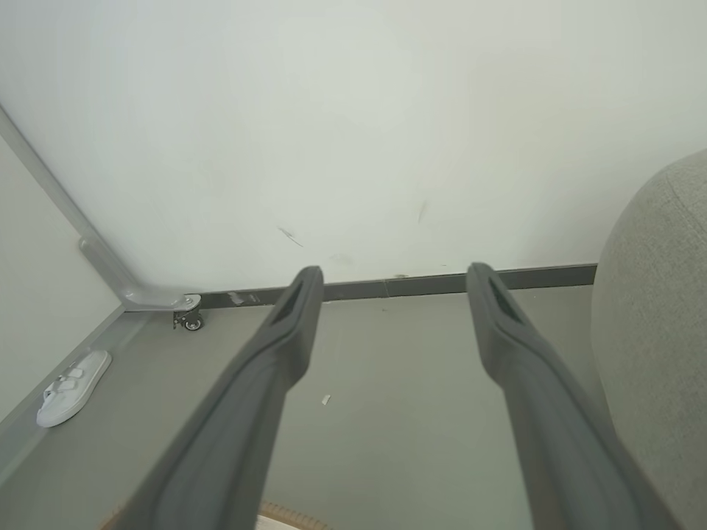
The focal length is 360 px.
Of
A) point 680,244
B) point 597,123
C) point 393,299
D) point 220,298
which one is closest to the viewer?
point 680,244

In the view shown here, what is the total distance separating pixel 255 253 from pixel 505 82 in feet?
1.710

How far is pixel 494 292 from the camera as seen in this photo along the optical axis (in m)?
0.097

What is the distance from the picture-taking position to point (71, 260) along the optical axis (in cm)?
74.3

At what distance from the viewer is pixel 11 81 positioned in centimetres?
59.7

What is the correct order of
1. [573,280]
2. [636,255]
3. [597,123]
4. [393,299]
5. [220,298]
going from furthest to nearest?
[220,298] → [393,299] → [573,280] → [597,123] → [636,255]

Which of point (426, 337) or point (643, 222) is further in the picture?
point (426, 337)

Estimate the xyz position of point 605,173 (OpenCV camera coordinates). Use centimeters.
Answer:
(34.7, -12.7, 47.6)

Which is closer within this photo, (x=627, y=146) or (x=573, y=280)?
(x=627, y=146)

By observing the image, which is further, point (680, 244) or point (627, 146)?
point (627, 146)

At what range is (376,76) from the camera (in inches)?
18.34

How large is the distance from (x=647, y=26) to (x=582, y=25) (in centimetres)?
6.8

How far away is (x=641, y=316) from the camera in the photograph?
0.256 m

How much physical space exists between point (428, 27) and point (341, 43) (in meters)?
0.109

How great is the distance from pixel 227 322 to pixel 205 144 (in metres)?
0.383

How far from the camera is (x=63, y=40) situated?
532 mm

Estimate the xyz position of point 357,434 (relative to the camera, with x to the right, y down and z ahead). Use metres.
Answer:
(0.006, 0.239, 0.512)

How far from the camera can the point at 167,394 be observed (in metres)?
0.686

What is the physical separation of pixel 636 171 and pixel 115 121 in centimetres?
79.1

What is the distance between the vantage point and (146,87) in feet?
1.812

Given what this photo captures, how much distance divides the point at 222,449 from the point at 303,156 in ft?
1.787

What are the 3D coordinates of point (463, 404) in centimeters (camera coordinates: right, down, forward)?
(15.4, 19.5, 49.9)

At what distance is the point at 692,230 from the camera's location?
8.75 inches
